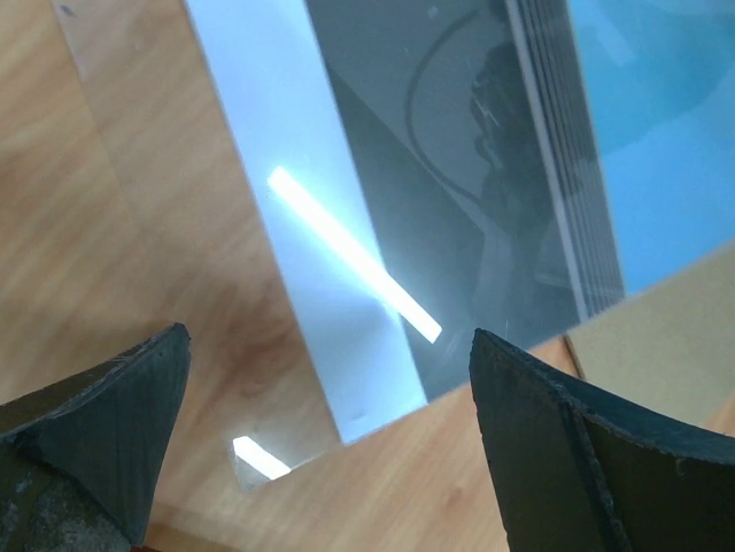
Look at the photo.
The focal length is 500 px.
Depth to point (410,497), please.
191 millimetres

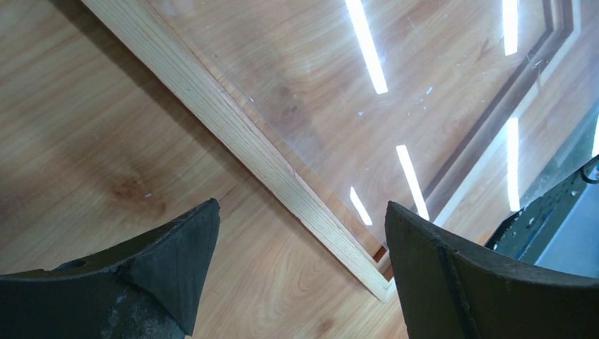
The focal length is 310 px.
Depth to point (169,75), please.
125 millimetres

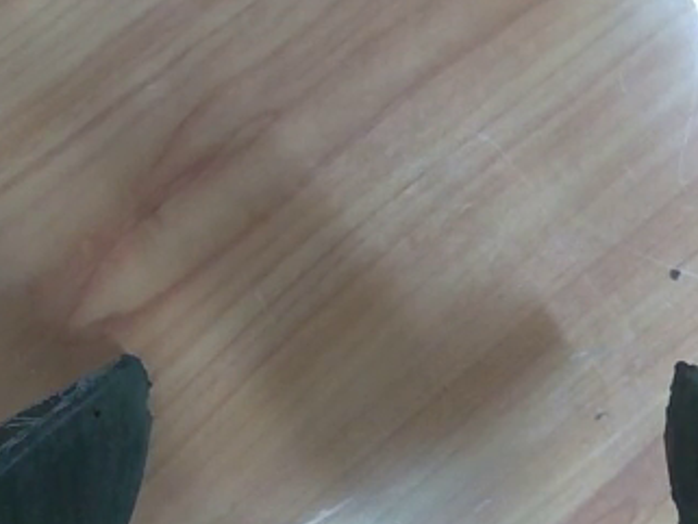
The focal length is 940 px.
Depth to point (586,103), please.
165 millimetres

